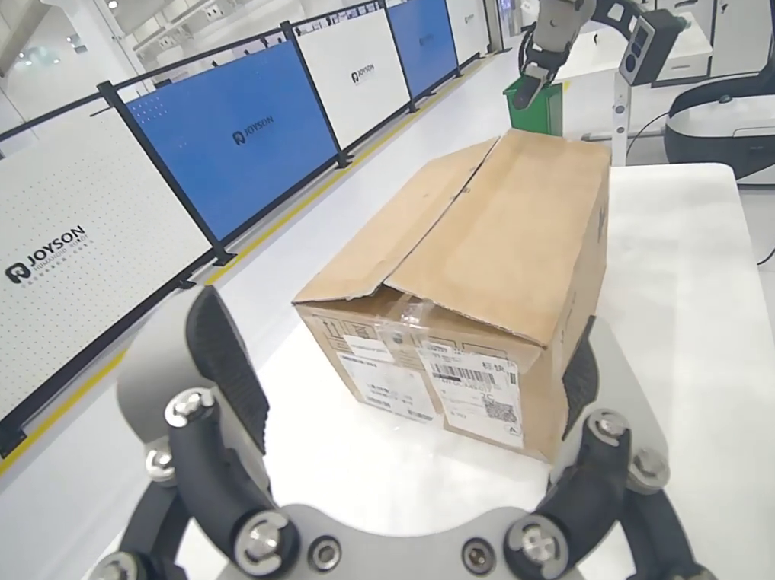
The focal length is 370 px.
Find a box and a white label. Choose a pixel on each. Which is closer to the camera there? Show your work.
Box: pixel (479, 317), depth ~ 24.2 cm
White label: pixel (476, 387), depth ~ 28.6 cm
Depths: 24.2 < 28.6
Closer to the camera: box
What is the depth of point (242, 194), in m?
2.580
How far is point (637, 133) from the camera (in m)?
2.064
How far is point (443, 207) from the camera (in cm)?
35.6
